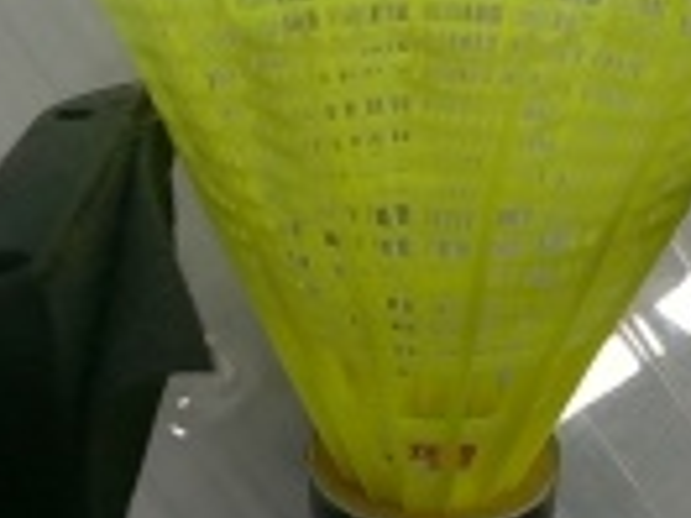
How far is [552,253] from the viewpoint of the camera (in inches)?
3.67

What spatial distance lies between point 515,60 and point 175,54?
0.03m

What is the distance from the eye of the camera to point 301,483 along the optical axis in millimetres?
140

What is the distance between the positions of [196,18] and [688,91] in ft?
0.14

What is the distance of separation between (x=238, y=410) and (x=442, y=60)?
0.191ft

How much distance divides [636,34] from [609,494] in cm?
6.8

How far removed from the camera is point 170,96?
0.10 metres

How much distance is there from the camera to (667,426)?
0.462 ft

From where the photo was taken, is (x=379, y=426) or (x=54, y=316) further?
(x=379, y=426)

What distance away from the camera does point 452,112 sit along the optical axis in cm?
9.4

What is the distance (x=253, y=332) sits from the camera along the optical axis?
13.6 centimetres

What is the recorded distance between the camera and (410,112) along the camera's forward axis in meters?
0.09

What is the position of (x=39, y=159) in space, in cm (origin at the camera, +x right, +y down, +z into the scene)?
(-2.5, -0.8, 9.3)

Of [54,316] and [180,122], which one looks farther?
[180,122]

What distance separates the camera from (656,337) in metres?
0.14

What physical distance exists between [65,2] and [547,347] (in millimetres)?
68

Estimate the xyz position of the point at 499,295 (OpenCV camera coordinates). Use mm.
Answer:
(13, 3, 94)

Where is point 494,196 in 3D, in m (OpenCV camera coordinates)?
(0.012, -0.005, 0.091)

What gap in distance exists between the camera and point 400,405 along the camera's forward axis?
0.10m
